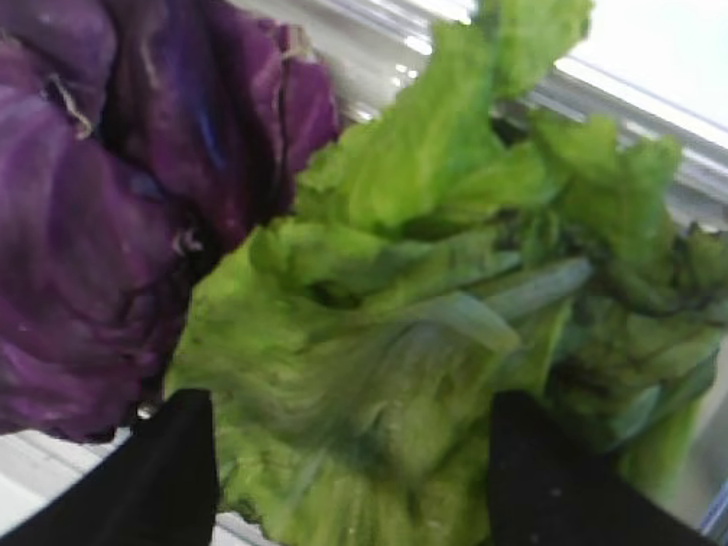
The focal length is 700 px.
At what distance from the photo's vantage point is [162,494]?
9.1 cm

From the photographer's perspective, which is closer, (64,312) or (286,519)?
(64,312)

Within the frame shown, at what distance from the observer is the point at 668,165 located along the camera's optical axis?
0.087m

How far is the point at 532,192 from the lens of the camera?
0.326 ft

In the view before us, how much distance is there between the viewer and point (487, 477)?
12.3cm

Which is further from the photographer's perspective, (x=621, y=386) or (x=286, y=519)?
(x=286, y=519)

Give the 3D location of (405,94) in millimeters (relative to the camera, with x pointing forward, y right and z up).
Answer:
(100, 6, 25)

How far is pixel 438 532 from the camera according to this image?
130mm

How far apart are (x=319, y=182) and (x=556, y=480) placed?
2.29 inches

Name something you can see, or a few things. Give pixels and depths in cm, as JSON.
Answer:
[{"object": "cabbage", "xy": [32, 214], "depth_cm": 12.2}, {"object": "lettuce", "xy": [449, 304], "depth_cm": 10.9}]

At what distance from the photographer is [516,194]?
0.100m

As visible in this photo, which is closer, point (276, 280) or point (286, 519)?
point (276, 280)

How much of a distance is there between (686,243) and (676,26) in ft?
0.180

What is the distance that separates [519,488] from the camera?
102 millimetres

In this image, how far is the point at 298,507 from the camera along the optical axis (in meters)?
0.148

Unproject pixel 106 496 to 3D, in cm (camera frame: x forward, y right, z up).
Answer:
(8.4, -3.0, -2.6)
